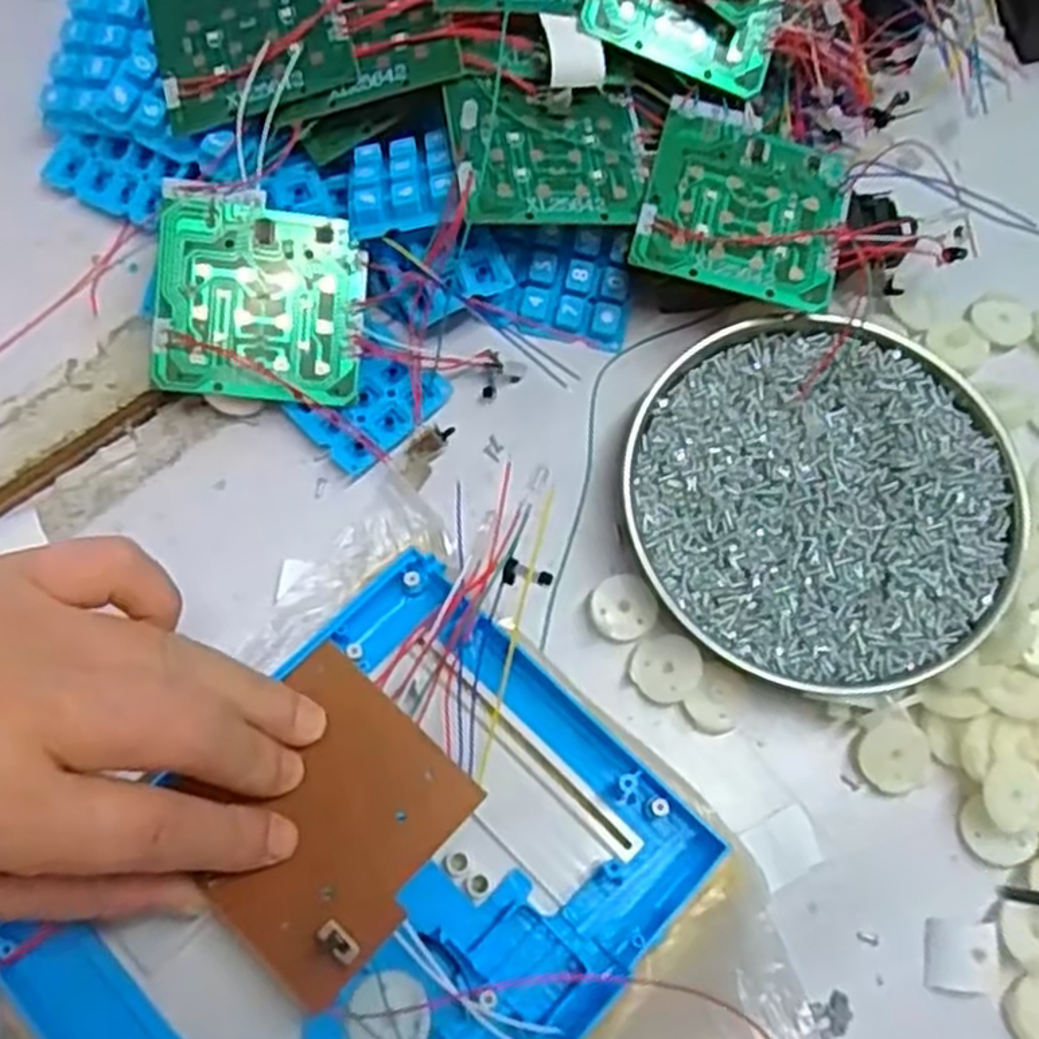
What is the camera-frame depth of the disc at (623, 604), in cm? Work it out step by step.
Edges: (587, 608), (658, 608)
Physical size across the line of sight ≈ 2.5 cm
Size in the image = 658 − 587 = 71 px
Focal length ≈ 960 px
Depth = focal length × physical size / size in the image = 960 × 2.5 / 71 = 33.8 cm
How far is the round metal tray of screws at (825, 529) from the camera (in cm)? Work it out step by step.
Edges: (622, 512), (1030, 512)
Physical size across the line of sight ≈ 14.5 cm
Size in the image = 1030 − 622 = 408 px
Depth = focal length × physical size / size in the image = 960 × 14.5 / 408 = 34.1 cm
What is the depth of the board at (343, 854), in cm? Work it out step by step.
Edges: (409, 716), (224, 924)
Physical size across the line of sight ≈ 7.9 cm
Size in the image = √((409 − 224)² + (924 − 716)²) = 278 px
Depth = focal length × physical size / size in the image = 960 × 7.9 / 278 = 27.3 cm
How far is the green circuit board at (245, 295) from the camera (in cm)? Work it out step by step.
Edges: (255, 190), (256, 401)
Physical size across the line of sight ≈ 7.6 cm
Size in the image = √((256 − 255)² + (401 − 190)²) = 211 px
Depth = focal length × physical size / size in the image = 960 × 7.6 / 211 = 34.6 cm
